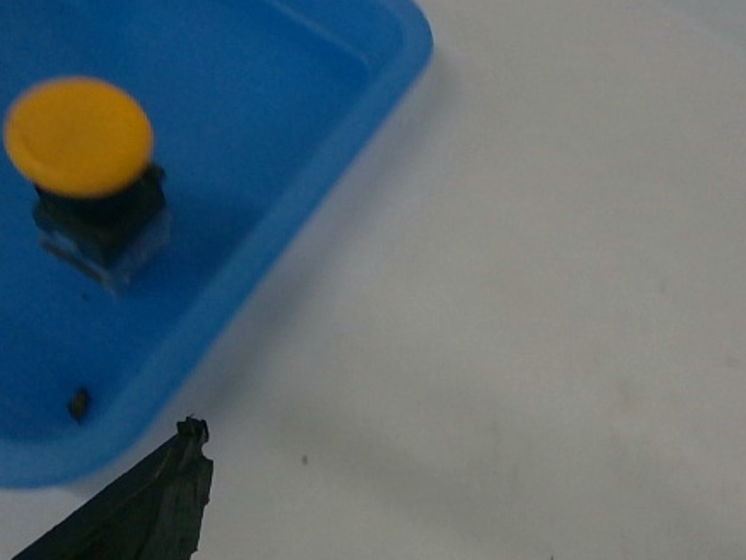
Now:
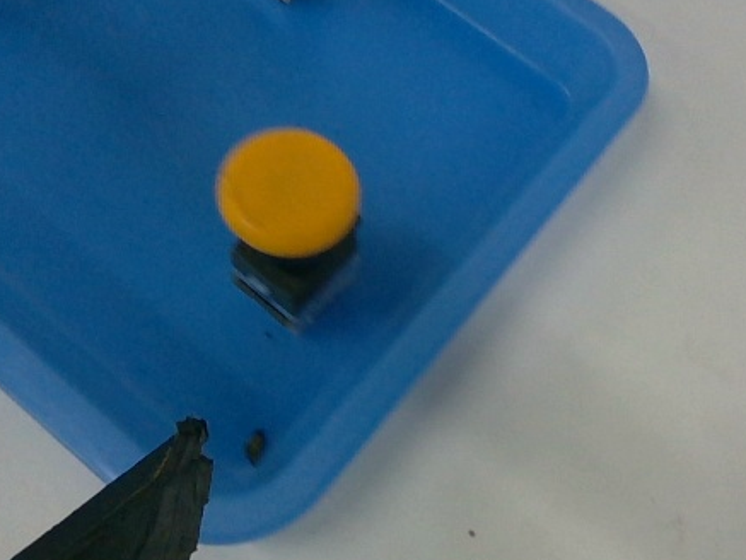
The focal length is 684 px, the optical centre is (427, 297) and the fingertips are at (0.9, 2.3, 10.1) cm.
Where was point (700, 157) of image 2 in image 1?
[488, 113]
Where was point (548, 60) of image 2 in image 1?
[343, 31]
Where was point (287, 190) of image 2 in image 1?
[79, 135]
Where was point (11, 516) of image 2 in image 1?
out of view
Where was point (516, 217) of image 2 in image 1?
[316, 167]
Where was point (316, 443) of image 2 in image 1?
[137, 383]
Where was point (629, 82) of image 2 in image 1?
[415, 45]
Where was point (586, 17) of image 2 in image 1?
out of view
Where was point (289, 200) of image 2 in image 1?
[79, 141]
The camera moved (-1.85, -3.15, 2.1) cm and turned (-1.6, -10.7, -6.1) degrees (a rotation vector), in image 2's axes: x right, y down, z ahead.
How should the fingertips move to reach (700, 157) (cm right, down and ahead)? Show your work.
Same point in image 1: (488, 113)
Lens distortion: small
With the camera's turn undone = (488, 113) rotated by (1.6, 10.7, 6.1) degrees = (643, 100)
Disparity in x = 643 - 700 = -57 px
Pixels from centre = 643 - 427 = 216 px
Depth = (focal length * move right - pixels from centre * move ahead) / disparity = (684 * (-1.85) - 216 * 2.1) / (-57) = (-1265.4 - 453.6) / (-57) = -1719 / (-57) = 30.2 cm
Right of the camera = (x - centre x) * depth / focal length = (700 - 427) * 30.2 / 684 = 12.1 cm
Down from the camera = (y - centre y) * depth / focal length = (157 - 297) * 30.2 / 684 = -6.2 cm
Offset = (right, down, depth) - fingertips = (12.1, -6.2, 30.2) - (0.9, 2.3, 10.1) = (11.2, -8.5, 20.1) cm
Between the fingers? no
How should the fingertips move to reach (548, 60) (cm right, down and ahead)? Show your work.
Same point in image 1: (343, 31)
Lens distortion: small
With the camera's turn undone = (343, 31) rotated by (1.6, 10.7, 6.1) degrees = (501, 9)
Disparity in y = 9 - 60 = -51 px
Pixels from centre = 9 - 297 = -288 px
Depth = (focal length * move down - pixels from centre * move ahead) / disparity = (684 * (-3.15) - (-288) * 2.1) / (-51) = (-2154.6 - (-604.8)) / (-51) = -1549.8 / (-51) = 30.4 cm
Right of the camera = (x - centre x) * depth / focal length = (548 - 427) * 30.4 / 684 = 5.4 cm
Down from the camera = (y - centre y) * depth / focal length = (60 - 297) * 30.4 / 684 = -10.5 cm
Offset = (right, down, depth) - fingertips = (5.4, -10.5, 30.4) - (0.9, 2.3, 10.1) = (4.5, -12.8, 20.3) cm
Between the fingers? no
